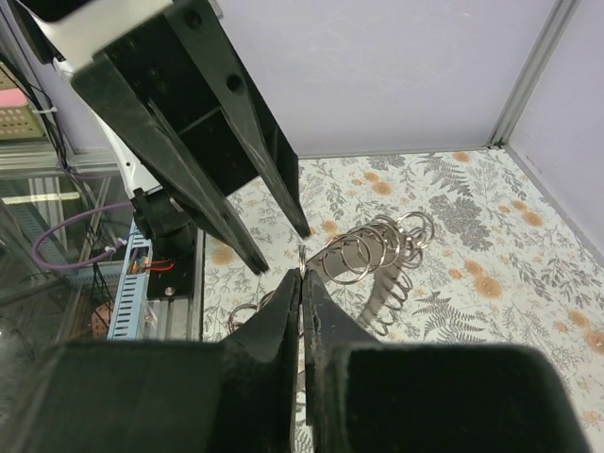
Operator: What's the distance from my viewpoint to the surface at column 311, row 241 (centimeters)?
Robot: 66.6 centimeters
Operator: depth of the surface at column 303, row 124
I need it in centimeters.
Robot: 84.1 centimeters
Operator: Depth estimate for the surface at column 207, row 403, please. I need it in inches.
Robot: 1.2 inches
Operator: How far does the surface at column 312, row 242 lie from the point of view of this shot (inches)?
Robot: 26.1 inches
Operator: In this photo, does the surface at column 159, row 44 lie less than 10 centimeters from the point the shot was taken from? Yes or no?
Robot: No
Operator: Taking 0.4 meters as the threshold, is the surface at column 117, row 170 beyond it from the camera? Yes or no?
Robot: Yes
